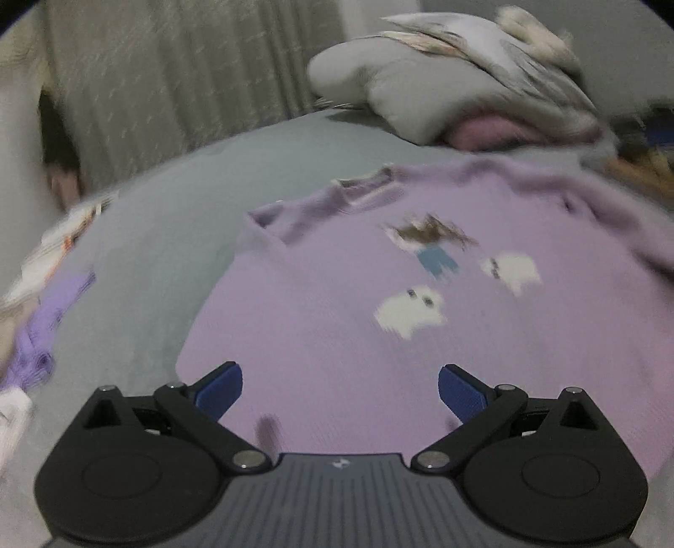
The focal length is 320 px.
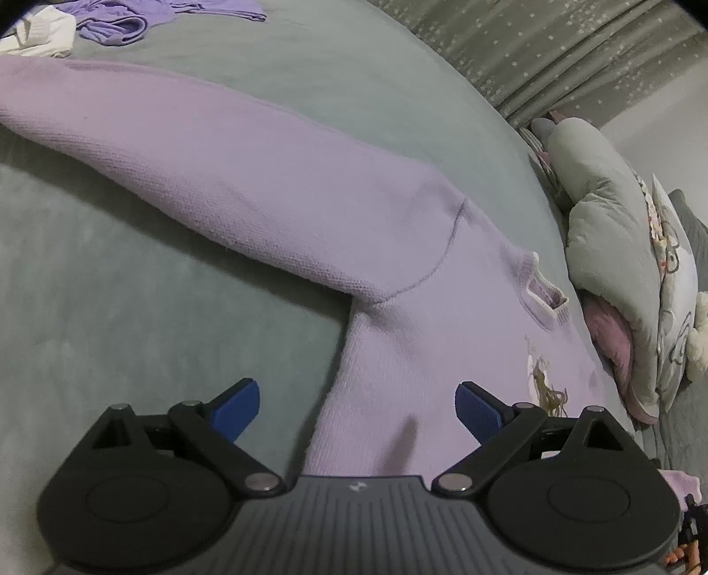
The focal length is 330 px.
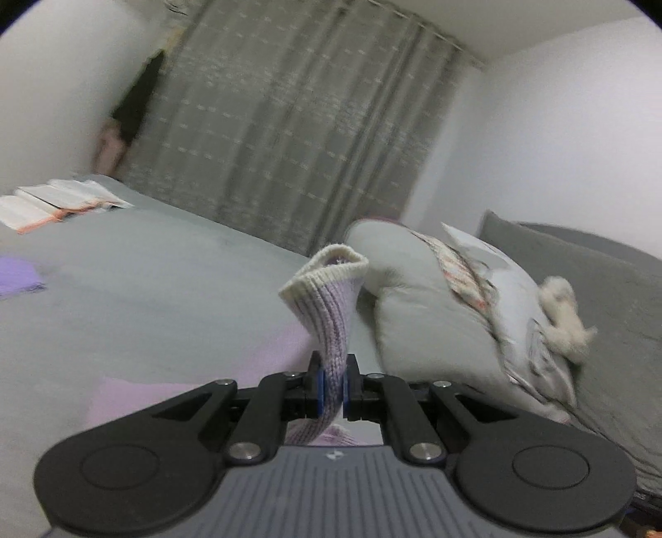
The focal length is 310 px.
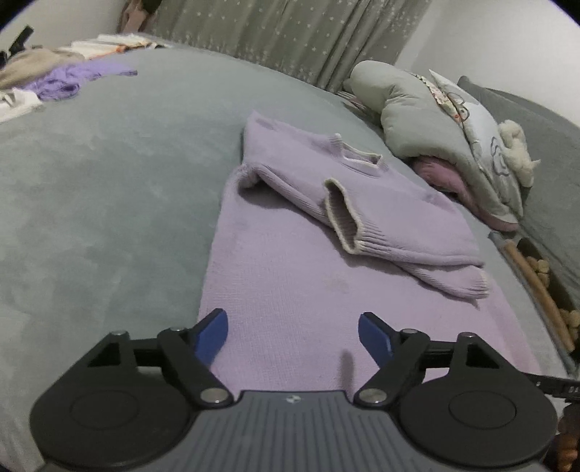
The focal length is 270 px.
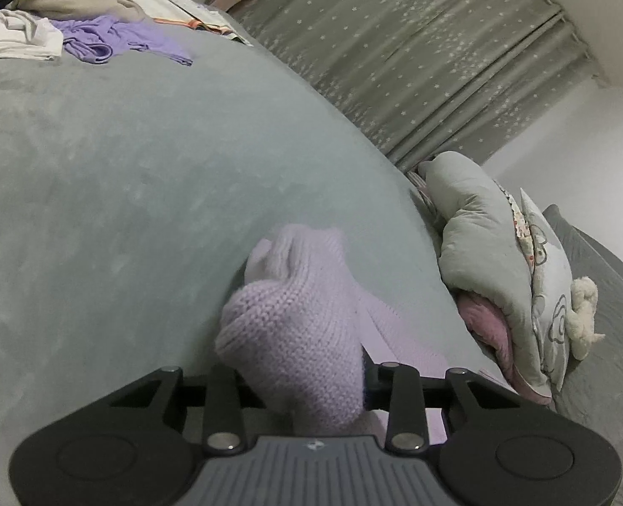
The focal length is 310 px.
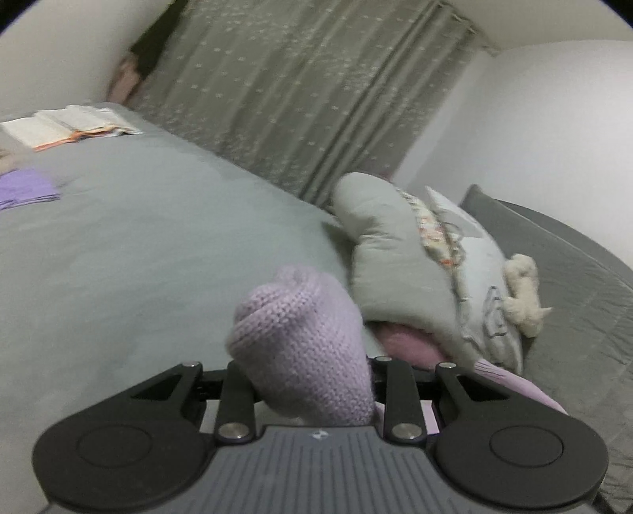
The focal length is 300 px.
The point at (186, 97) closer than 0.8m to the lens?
nope

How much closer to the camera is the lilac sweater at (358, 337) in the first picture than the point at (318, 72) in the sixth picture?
1.665m

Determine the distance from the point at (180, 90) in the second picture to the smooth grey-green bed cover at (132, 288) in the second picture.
0.169m

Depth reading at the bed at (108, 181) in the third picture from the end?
0.194m

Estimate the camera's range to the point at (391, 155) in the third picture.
2.239m

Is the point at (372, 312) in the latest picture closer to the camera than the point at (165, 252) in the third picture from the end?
nope

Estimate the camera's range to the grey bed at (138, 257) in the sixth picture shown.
0.453m

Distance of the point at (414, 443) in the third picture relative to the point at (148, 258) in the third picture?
0.840m

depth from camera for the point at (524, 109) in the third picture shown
1.499m

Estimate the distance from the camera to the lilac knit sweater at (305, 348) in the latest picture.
0.088m

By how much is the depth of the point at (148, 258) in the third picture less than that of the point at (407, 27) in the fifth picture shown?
1.102m

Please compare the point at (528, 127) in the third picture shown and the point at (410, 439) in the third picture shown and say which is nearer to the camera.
the point at (410, 439) in the third picture shown

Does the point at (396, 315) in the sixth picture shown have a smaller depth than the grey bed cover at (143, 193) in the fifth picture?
nope

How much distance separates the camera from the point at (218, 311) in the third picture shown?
0.650m

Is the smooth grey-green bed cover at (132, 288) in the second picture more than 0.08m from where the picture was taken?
yep

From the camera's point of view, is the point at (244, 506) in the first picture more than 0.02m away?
yep

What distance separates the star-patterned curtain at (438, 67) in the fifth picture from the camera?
1.933m

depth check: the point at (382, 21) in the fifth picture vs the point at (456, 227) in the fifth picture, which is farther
the point at (382, 21) in the fifth picture

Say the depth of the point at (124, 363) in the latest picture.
0.289m

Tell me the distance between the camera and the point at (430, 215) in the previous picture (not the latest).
1.318m

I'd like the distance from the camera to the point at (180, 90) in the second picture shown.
0.183m

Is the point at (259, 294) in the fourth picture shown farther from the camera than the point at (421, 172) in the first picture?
nope

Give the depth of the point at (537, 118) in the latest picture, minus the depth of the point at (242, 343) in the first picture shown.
1.036m

